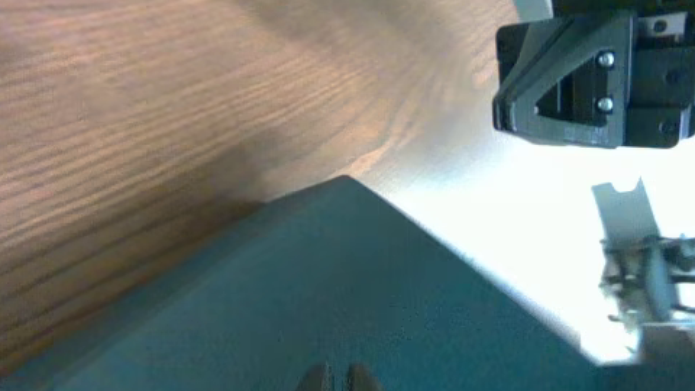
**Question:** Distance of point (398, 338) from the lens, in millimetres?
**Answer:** 244 millimetres

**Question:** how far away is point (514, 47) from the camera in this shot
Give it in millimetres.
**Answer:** 270 millimetres

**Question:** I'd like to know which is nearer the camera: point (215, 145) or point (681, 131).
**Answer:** point (681, 131)

